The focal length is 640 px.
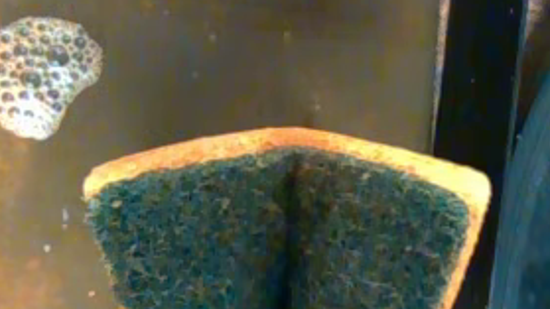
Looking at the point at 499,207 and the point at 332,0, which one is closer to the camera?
the point at 499,207

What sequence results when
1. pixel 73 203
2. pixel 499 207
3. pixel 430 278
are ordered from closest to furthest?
pixel 430 278
pixel 499 207
pixel 73 203

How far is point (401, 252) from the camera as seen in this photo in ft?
0.264

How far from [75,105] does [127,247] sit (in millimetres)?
114

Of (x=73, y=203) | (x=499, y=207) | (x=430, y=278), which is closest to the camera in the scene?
(x=430, y=278)

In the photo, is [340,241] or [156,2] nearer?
[340,241]

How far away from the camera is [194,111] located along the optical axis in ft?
0.625

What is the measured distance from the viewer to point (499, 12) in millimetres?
175

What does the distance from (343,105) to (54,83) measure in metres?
0.084

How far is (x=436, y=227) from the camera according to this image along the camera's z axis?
0.262 feet

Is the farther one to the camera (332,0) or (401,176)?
(332,0)

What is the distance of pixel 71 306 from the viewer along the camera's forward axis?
0.182 metres

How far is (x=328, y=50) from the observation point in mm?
197

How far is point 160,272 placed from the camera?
8.2 centimetres

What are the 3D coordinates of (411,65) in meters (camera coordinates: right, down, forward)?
(0.041, -0.026, 0.199)

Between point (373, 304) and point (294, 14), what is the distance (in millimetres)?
131

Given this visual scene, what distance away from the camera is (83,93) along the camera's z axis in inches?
7.35

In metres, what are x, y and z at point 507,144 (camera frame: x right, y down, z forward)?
(0.059, -0.002, 0.163)

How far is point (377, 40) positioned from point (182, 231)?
131 millimetres

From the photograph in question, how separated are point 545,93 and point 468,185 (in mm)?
116

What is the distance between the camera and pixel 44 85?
0.608ft

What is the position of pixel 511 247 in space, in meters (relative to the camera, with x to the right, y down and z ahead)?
(0.067, 0.027, 0.181)
